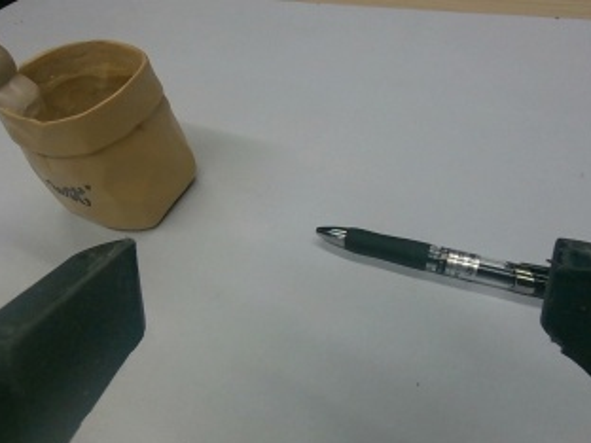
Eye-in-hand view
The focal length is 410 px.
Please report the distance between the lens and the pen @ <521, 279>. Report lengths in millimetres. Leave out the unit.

166

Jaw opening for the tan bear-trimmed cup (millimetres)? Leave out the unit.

73

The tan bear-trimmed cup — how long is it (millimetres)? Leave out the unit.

104

